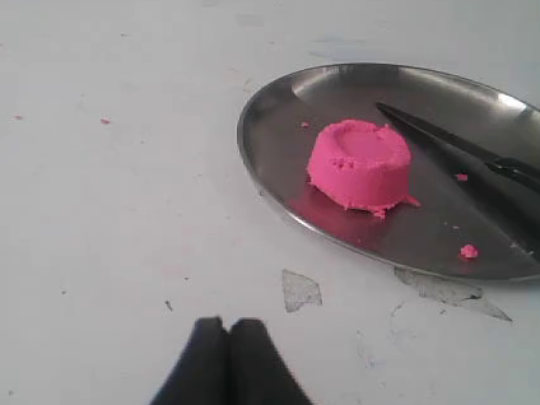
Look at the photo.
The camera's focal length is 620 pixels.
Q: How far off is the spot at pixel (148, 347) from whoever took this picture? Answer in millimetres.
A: Roughly 305 millimetres
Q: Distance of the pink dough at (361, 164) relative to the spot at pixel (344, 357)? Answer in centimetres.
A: Roughly 12.1 centimetres
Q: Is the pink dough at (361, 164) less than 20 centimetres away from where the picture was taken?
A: Nope
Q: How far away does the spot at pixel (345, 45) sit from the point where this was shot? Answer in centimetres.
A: Roughly 61.6 centimetres
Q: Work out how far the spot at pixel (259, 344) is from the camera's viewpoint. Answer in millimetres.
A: Roughly 105 millimetres
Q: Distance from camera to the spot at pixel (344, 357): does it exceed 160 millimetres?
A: Yep
